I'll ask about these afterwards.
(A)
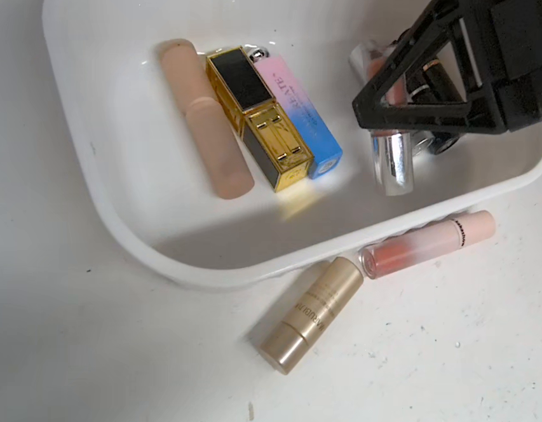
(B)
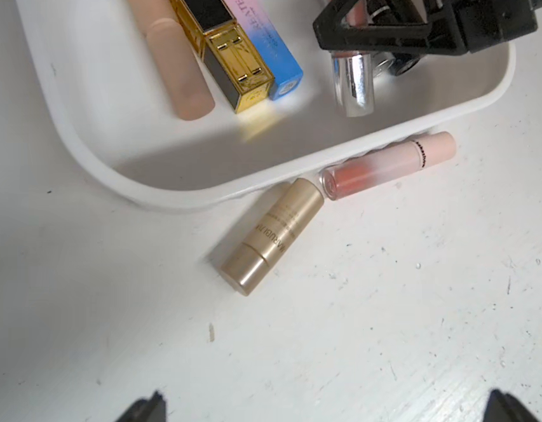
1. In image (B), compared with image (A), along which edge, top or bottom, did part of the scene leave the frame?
top
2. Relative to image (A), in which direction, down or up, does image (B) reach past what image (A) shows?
down
